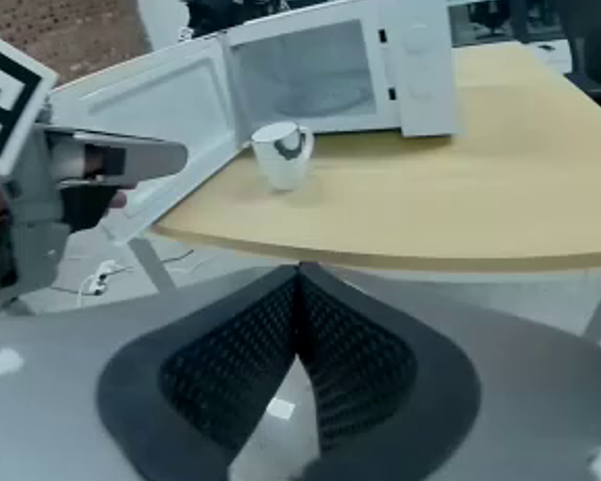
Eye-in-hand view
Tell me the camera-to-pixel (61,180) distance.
17.8 centimeters
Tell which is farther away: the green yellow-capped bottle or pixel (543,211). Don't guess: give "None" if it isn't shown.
None
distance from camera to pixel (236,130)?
61.7 centimeters
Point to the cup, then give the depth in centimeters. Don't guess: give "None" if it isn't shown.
(281,153), 44.8 centimeters
